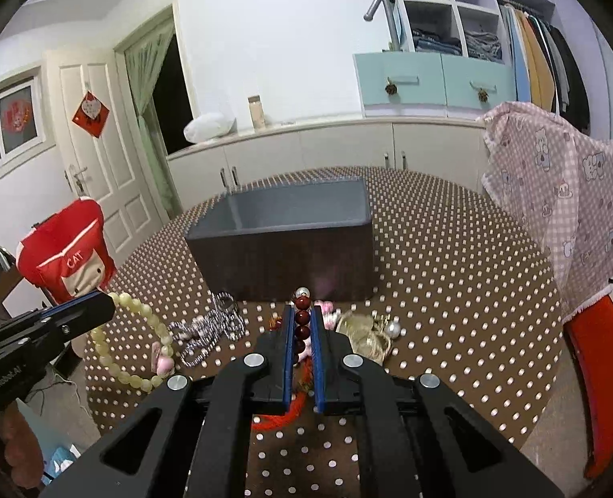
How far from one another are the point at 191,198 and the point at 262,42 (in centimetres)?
101.9

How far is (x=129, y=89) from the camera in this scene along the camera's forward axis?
1461mm

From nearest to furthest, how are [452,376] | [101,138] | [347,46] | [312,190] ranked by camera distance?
[452,376] → [312,190] → [347,46] → [101,138]

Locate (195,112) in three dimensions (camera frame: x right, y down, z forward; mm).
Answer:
(-762, -949, 1413)

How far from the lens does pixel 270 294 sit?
19.4 centimetres

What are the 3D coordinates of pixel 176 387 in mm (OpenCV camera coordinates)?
(-40, 42, 60)

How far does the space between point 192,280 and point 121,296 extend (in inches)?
4.61

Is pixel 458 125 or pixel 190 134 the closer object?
pixel 458 125

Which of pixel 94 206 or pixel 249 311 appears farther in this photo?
pixel 94 206

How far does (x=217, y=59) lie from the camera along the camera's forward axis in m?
1.161

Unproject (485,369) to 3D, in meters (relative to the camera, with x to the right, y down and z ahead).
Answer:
(0.113, 0.075, 0.112)

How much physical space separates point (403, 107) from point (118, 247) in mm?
2041

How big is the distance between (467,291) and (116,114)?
2.387 meters

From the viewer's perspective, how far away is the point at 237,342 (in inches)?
6.65

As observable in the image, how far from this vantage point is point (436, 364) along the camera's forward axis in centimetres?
12.7

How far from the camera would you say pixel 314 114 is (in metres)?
1.274

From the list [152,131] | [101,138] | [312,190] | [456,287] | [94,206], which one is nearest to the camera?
[456,287]

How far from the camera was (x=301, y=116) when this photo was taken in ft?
4.272

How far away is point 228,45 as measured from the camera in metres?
1.095

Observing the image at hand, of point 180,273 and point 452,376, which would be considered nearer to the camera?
point 452,376

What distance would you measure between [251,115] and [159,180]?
1.256 m

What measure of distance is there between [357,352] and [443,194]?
0.958 feet

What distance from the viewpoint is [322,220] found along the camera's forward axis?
25.3 cm
